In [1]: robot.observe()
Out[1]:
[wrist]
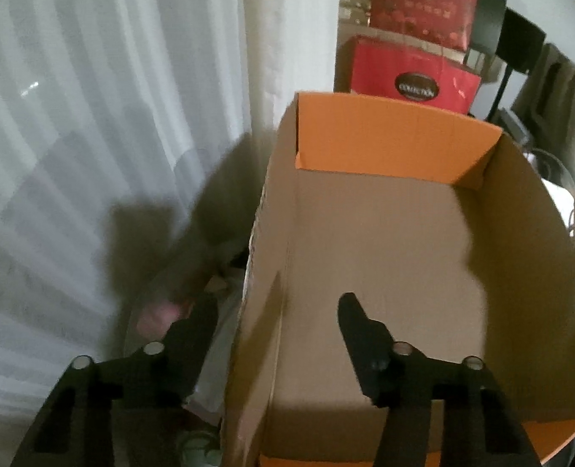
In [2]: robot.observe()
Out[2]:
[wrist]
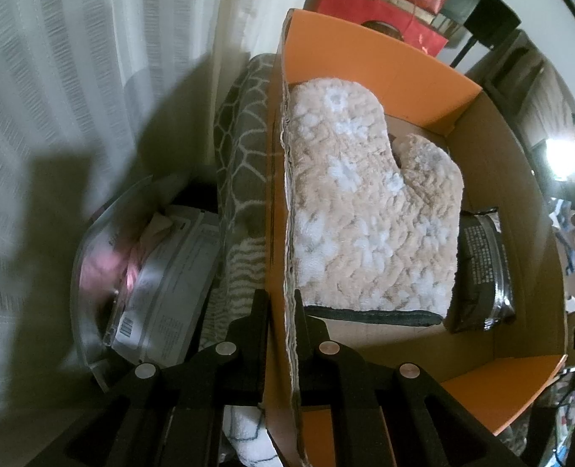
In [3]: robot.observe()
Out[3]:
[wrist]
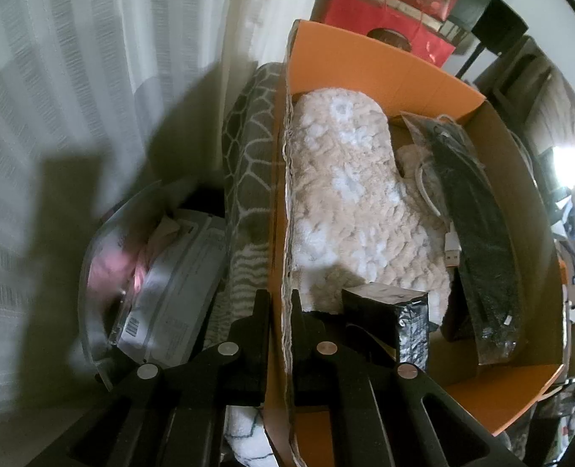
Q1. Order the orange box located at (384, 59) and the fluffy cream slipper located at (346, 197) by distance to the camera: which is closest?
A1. the fluffy cream slipper

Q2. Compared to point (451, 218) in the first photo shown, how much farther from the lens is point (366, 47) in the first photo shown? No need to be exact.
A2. about 8 inches

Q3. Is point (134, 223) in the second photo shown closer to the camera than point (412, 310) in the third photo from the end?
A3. no

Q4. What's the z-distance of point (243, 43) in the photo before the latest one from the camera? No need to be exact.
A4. about 10 inches

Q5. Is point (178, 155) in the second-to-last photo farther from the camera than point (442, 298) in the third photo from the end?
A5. yes

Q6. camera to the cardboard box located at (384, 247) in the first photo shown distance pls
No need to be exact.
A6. about 9 inches

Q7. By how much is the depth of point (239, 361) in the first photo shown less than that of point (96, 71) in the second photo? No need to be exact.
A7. 2 inches

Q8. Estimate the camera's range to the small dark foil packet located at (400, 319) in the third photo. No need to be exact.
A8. about 4 inches

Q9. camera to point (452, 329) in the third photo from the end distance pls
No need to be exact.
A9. about 7 inches

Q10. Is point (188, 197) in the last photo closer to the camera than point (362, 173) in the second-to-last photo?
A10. no

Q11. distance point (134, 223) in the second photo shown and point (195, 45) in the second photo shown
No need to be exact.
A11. about 12 inches

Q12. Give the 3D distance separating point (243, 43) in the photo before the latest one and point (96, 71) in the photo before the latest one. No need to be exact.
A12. about 7 inches

